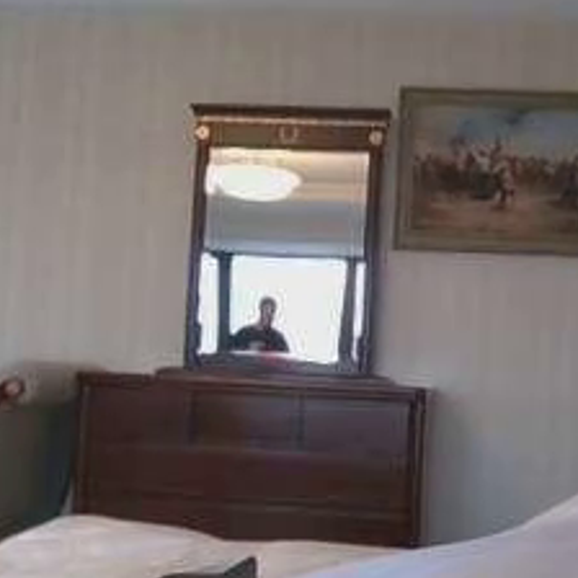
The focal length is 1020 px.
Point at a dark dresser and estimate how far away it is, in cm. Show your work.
Position in the image: (238, 458)
Opposite edges: (79, 449), (422, 464)
Size in pixels = sqrt((422 - 79)**2 + (464 - 449)**2) = 343 px
Actual size ~ 112.0 cm
Distance from the camera = focal length * actual size / size in pixels = 1020 * 112.0 / 343 = 333.1 cm
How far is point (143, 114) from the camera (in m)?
3.792
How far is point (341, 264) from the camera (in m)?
3.717
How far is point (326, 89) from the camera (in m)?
3.763
